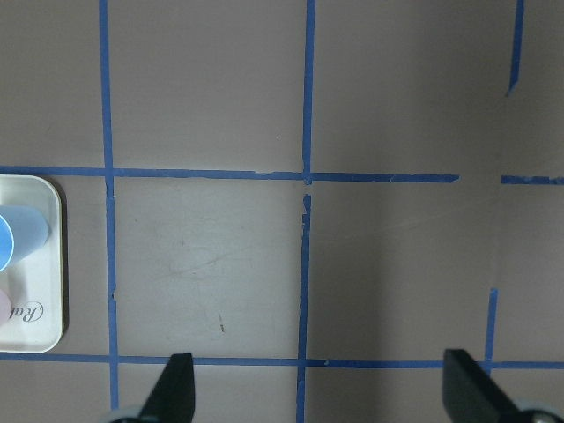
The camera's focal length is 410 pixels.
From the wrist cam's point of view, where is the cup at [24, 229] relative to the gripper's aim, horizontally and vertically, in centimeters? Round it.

left: 30 / up: 1

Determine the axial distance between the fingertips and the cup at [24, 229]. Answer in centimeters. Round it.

28

